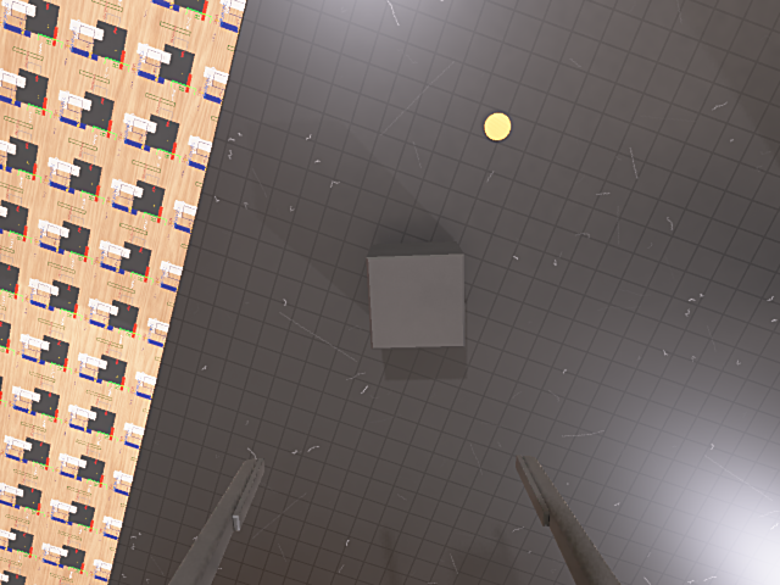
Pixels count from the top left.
(1) What left-right shift would put the TCP in line with the coin? Reply in plain English.
Solution: Something like 3.1 inches to the right.
(2) my fingertips and the cube: how far apart? Reply in plain English.
Solution: It's 6.9 inches.
(3) Find the left/right offset of the point at (689, 209) relative to the tips of the gripper. Reply in plain English.
Solution: Just about 8.5 inches to the right.
(4) I need the distance between the fingertips and the point at (256, 519). Reply in plain English.
Solution: It's 13.5 inches.
